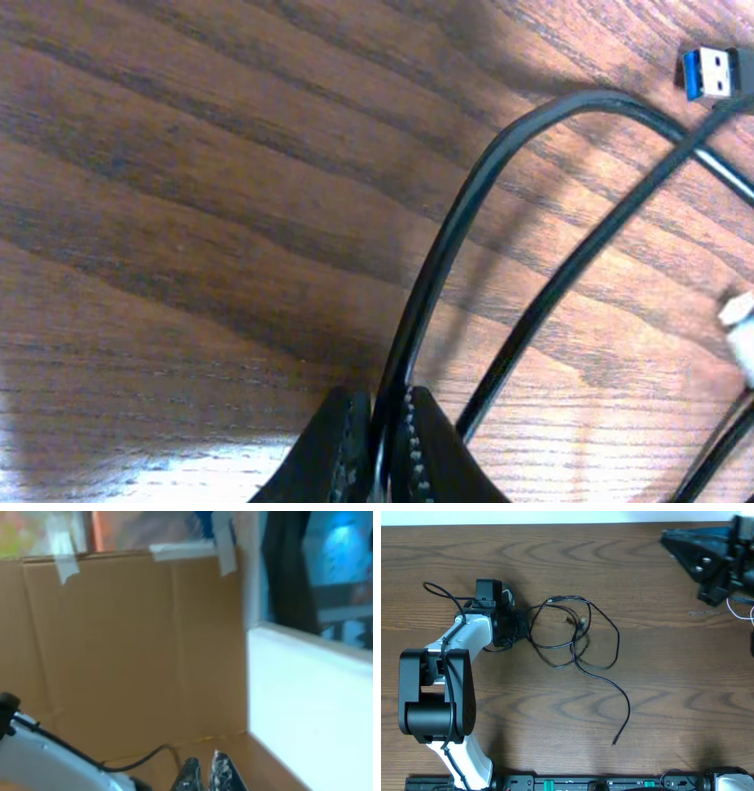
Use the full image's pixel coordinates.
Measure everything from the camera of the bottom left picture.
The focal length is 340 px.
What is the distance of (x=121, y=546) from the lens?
3.033ft

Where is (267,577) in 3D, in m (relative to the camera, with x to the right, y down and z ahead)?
(0.241, -0.215, 0.992)

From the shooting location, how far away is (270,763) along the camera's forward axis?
0.958 metres

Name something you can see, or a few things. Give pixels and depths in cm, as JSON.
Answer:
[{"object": "cardboard panel", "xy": [109, 645], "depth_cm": 97.3}]

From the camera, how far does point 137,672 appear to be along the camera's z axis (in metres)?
1.011

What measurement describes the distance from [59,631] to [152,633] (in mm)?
256

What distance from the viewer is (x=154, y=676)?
3.375ft

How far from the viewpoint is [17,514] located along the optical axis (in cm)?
84.5

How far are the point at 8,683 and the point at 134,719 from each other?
36.4cm

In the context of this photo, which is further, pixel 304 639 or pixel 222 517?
pixel 222 517

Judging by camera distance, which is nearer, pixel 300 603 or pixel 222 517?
pixel 300 603

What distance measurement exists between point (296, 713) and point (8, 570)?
2.664 ft

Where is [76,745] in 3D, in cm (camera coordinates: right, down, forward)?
(-33.1, 28.6, 101.2)

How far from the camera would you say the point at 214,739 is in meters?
1.117

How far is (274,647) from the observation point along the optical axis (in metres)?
0.919

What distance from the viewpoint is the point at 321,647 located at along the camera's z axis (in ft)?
2.411

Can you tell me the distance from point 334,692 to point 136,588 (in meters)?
0.585

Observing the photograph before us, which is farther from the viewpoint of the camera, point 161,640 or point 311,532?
point 161,640
